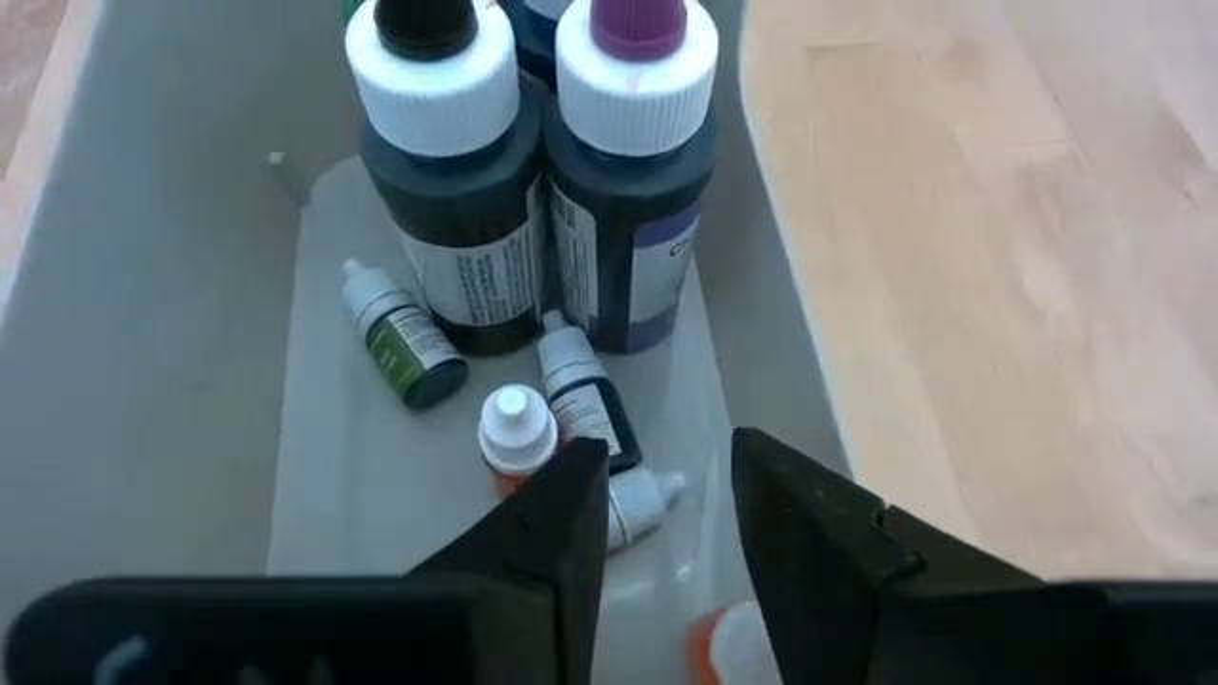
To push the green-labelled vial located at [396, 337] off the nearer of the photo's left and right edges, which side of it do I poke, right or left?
Right.

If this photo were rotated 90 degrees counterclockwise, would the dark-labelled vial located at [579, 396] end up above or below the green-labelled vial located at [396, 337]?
Above.

